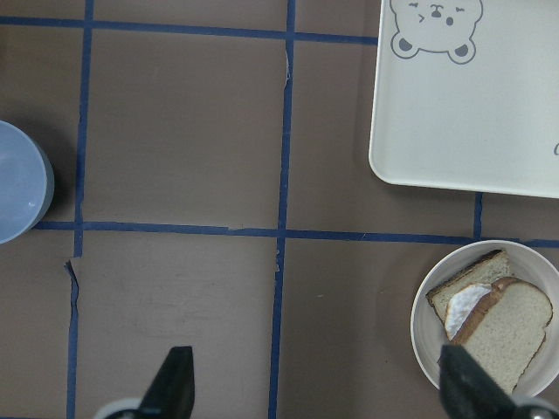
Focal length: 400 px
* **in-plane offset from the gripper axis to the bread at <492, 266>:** 234 millimetres to the right; 44 millimetres down
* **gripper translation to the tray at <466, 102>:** 210 millimetres to the right; 151 millimetres up; 354 millimetres forward
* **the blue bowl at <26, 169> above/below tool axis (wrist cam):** 70 millimetres up
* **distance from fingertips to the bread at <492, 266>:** 398 millimetres
